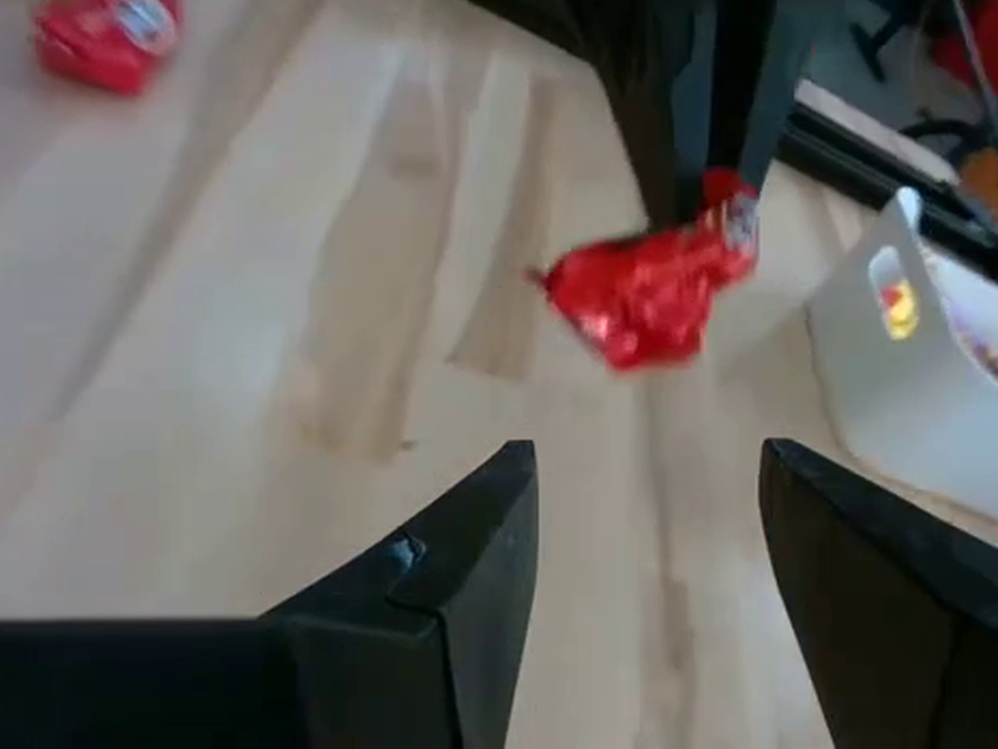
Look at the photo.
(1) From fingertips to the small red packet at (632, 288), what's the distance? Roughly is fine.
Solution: approximately 0.03 meters
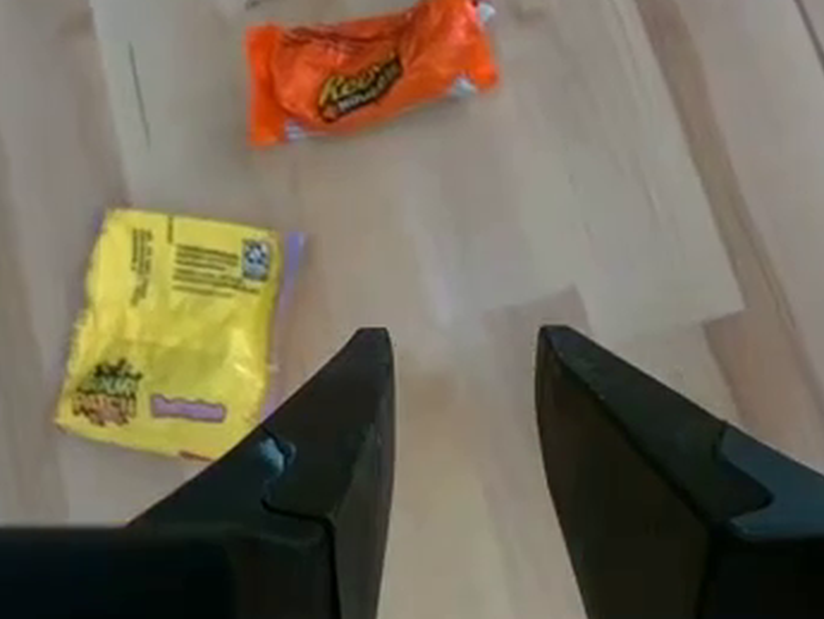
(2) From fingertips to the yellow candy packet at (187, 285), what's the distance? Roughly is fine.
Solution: approximately 0.16 meters
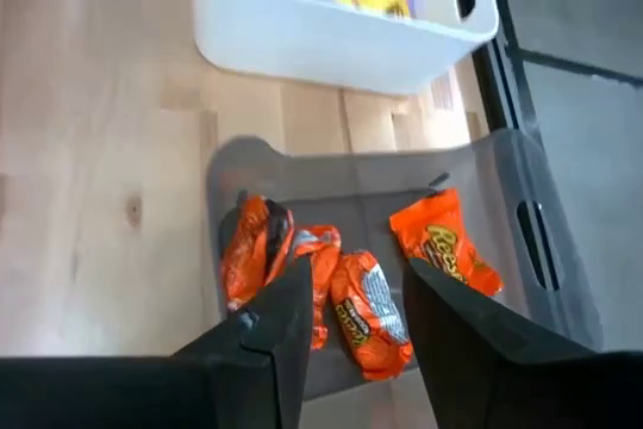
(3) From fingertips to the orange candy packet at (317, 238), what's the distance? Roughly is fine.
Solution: approximately 0.12 meters
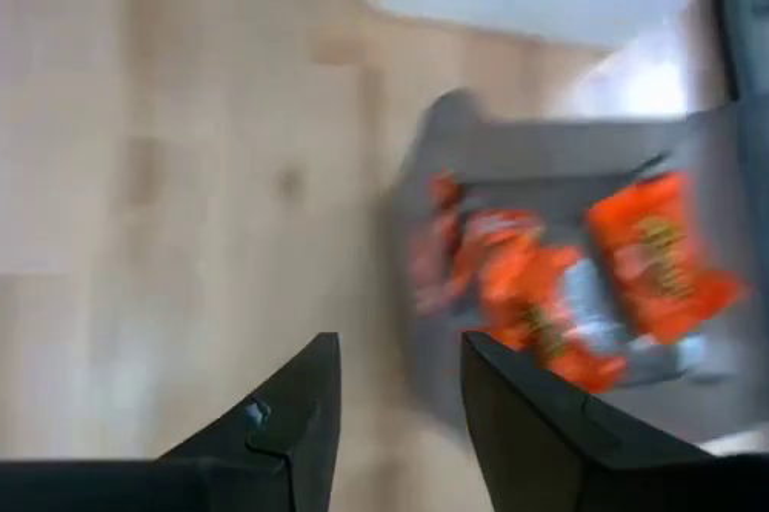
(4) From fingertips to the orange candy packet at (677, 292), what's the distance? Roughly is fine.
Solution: approximately 0.21 meters
